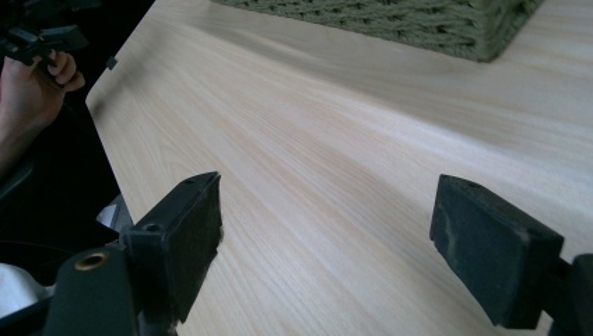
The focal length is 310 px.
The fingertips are 62 millimetres off the tabletop.
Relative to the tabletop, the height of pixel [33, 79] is 93 millimetres.
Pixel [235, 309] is 0 millimetres above the tabletop.
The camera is 153 millimetres above the tabletop.
